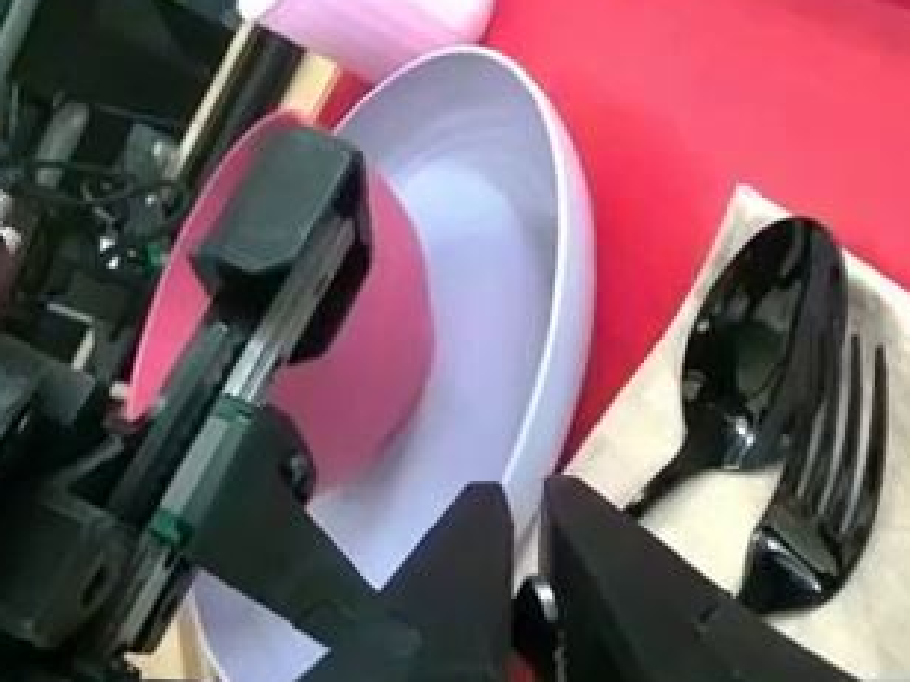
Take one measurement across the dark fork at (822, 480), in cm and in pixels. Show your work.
True size ≈ 2.2 cm
Endpoints: (785, 466), (876, 501)
Size in pixels = √((876 − 785)² + (501 − 466)²) = 97 px
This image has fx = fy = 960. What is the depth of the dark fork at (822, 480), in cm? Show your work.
Depth = focal length × true size ÷ size in pixels = 960 × 2.2 ÷ 97 = 21.8 cm
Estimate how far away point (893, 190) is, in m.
0.229
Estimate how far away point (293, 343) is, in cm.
20.0
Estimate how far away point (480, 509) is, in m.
0.094
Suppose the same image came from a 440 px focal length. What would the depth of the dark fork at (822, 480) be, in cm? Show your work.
Depth = focal length × true size ÷ size in pixels = 440 × 2.2 ÷ 97 = 10.0 cm
